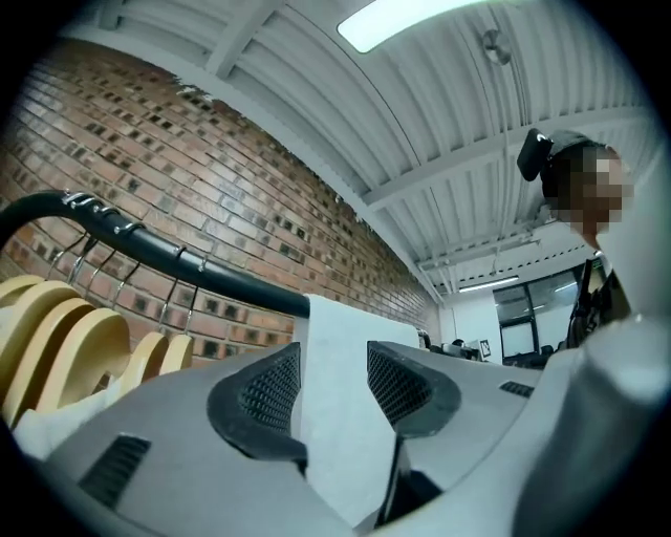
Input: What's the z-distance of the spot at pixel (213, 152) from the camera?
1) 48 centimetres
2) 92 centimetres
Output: 1
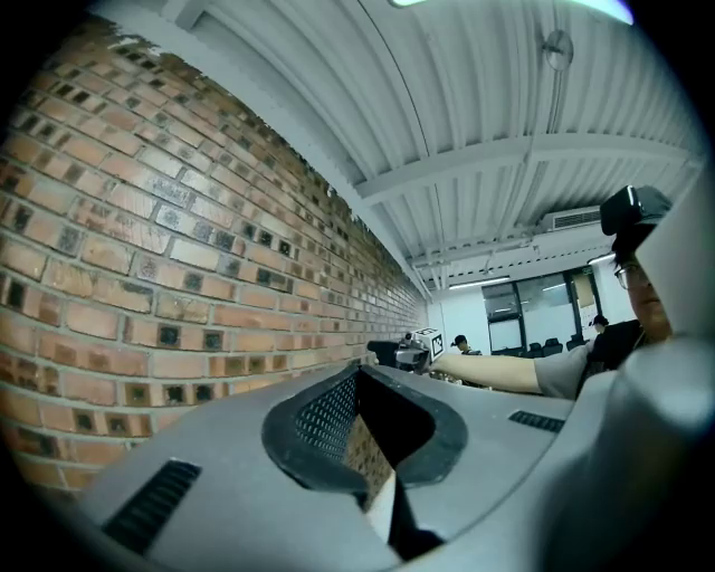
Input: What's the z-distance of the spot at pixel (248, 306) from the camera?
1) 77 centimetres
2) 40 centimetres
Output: 2
